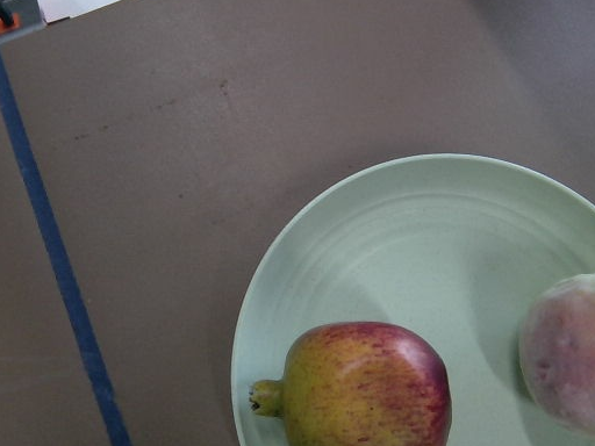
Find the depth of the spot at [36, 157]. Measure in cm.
31.1 cm
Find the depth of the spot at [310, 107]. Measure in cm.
32.7 cm
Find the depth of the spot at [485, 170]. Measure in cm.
29.8 cm
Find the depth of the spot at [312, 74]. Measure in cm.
33.2 cm
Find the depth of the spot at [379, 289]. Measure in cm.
29.8 cm
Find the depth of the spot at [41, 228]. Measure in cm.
30.1 cm
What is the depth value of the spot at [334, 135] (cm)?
32.4 cm
